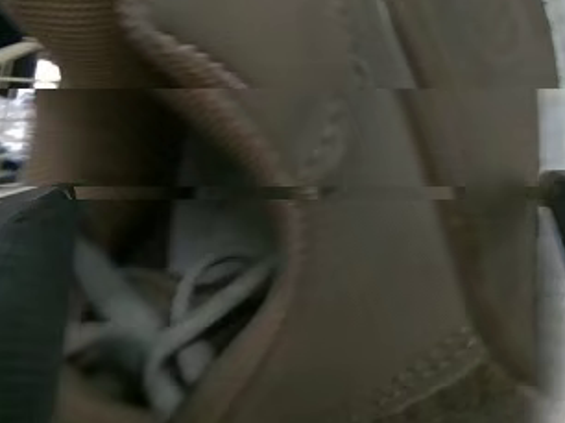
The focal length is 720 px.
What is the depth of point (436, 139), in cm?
10.9
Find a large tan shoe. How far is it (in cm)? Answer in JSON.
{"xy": [322, 17], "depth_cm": 9.8}
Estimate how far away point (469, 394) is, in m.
0.106
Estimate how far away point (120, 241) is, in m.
0.109
